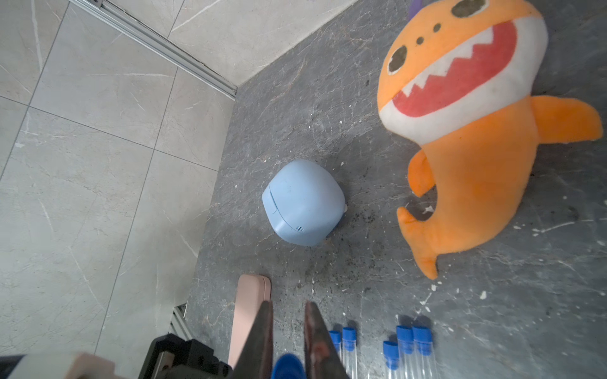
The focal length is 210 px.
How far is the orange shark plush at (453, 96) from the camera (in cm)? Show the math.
Actual span ≈ 16.8 cm
Edges: (410, 21), (517, 206)
Span in the image = √((517 - 410)² + (206 - 21)²) = 214 px
Distance from the camera = focal length × actual span / span in the image = 210 × 16.8 / 214 = 16.5 cm
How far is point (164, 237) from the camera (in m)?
0.650
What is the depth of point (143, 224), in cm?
61.5
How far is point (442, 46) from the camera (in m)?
0.165
